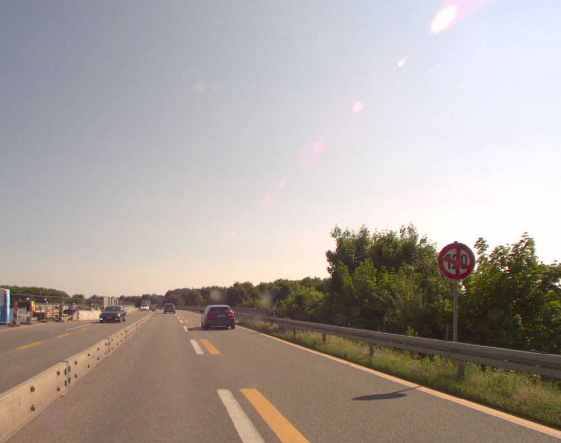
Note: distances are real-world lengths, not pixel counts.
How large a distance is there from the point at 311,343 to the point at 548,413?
10431mm

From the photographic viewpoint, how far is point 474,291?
1636 centimetres

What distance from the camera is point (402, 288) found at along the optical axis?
2202 cm

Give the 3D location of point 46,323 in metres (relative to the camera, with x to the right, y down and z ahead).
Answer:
(-16.86, 7.04, 31.61)

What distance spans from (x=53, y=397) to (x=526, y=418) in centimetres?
658

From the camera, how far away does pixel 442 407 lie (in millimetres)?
7331

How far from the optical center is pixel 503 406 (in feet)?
25.1

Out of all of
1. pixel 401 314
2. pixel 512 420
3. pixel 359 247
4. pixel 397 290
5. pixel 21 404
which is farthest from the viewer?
pixel 359 247

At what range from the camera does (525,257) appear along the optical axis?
17391mm

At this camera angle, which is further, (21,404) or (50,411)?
(50,411)

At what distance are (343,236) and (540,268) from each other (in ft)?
44.0

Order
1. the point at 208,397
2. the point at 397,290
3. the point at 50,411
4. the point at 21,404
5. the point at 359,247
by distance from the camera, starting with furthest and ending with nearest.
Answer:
the point at 359,247
the point at 397,290
the point at 208,397
the point at 50,411
the point at 21,404

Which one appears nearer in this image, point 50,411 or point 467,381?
point 50,411

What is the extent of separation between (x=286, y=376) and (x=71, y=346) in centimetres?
993

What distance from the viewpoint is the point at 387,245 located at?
29061 millimetres

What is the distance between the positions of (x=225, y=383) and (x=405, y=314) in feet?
40.5

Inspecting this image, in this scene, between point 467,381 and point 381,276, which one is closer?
point 467,381

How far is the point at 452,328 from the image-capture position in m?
16.8

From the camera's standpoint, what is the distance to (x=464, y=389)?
8681 millimetres

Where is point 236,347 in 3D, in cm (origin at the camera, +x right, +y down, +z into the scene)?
(-150, 426, 1618)

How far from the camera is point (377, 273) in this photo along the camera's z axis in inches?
1093

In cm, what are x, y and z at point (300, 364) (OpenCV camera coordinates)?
(46, 350, 1196)

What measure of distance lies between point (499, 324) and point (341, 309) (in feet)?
27.6
